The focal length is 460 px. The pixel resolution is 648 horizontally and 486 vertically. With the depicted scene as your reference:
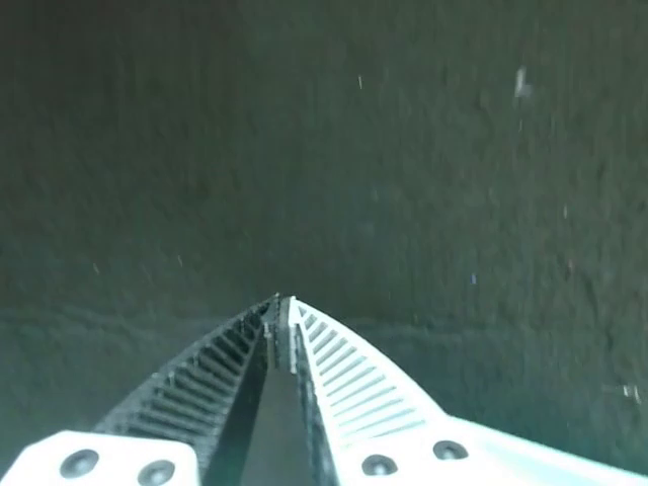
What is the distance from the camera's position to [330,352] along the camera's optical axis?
0.108 m

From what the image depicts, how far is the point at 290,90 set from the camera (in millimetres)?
200

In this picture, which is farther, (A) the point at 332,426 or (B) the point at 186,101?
(B) the point at 186,101

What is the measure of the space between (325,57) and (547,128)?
0.315 ft

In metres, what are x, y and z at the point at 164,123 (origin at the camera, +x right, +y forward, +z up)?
(-0.072, 0.209, 0.057)

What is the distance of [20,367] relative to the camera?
22.5 cm

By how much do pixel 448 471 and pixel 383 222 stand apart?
0.133 meters

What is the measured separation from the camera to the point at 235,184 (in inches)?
8.09

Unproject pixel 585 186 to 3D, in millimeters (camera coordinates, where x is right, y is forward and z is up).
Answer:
(105, 184, 24)

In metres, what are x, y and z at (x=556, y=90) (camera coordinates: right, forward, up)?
(0.093, 0.184, 0.063)

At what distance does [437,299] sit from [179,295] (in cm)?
11.6

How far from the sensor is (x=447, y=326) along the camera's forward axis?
0.640ft

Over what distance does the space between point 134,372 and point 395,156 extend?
156 mm

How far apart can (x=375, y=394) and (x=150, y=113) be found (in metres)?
0.173

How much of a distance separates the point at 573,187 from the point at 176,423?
0.172 m

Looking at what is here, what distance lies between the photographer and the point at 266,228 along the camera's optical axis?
0.204 metres

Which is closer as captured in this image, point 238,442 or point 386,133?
point 238,442

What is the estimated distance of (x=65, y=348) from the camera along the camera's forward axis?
0.221 meters

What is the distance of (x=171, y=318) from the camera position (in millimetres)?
213

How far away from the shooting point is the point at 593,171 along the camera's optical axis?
183 mm
